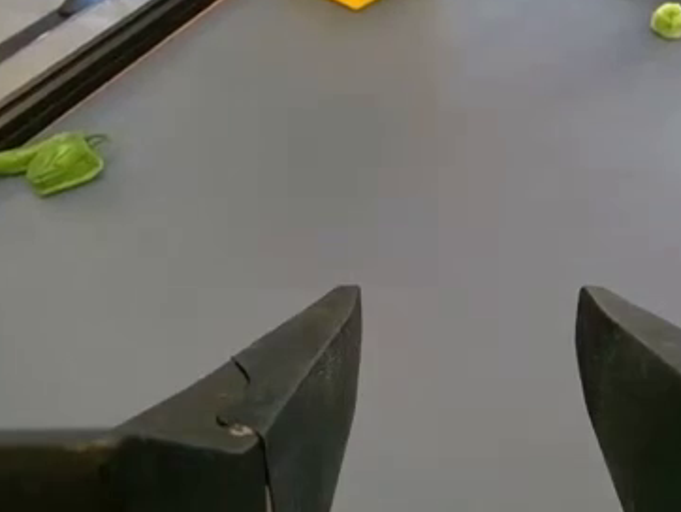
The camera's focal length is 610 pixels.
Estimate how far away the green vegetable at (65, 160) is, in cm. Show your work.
True span ≈ 3.1 cm
Endpoints: (57, 135), (74, 187)
Span in pixels = √((74 - 57)² + (187 - 135)²) = 55 px
Distance from the camera = focal length × true span / span in pixels = 610 × 3.1 / 55 = 34.4 cm
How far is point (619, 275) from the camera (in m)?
0.344
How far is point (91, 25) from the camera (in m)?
1.845
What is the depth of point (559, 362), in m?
0.304
